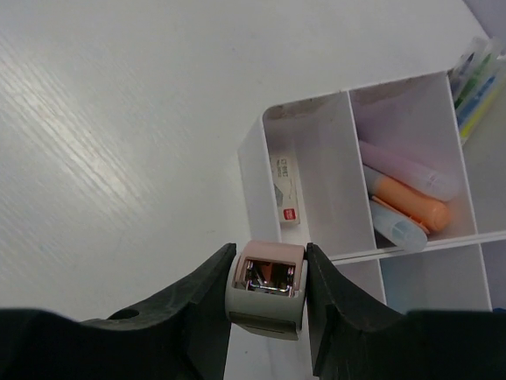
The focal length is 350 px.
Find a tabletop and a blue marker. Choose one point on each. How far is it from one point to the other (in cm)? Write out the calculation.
Tabletop: pixel (109, 131), depth ≈ 23.6 cm
Blue marker: pixel (399, 232), depth ≈ 17.6 cm
Difference in the image plane ≈ 19.1 cm
Depth difference = 23.6 - 17.6 = 6.0 cm
Straight-line distance = √(difference in the image plane² + depth difference²) = √(19.1² + 6.0²) = 20.0 cm
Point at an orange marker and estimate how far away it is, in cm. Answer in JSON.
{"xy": [415, 208], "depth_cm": 19.3}
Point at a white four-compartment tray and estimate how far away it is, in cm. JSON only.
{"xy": [301, 108], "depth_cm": 20.6}
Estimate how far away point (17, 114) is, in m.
0.22
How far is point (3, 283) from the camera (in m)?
0.21
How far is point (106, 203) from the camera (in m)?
0.23
